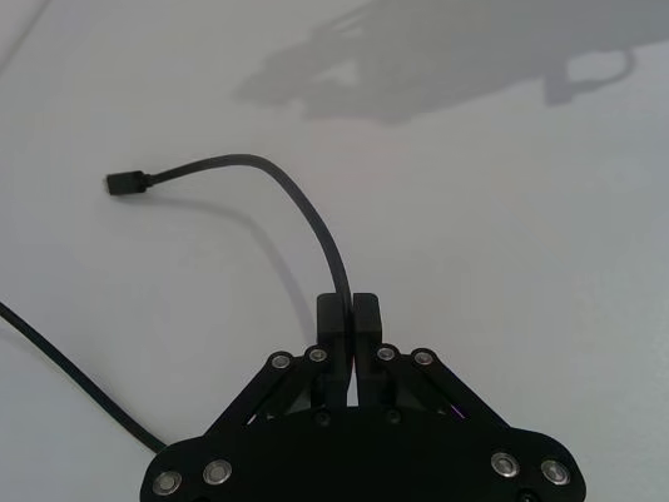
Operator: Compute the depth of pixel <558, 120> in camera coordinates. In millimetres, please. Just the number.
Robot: 254
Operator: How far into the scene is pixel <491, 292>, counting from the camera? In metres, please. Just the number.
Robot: 0.224
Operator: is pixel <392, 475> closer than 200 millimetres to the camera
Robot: Yes
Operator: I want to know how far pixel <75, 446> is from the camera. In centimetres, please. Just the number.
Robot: 23.5
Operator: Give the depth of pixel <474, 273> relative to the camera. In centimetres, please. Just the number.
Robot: 23.1
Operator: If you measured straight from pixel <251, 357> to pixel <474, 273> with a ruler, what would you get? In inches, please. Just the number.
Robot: 4.5
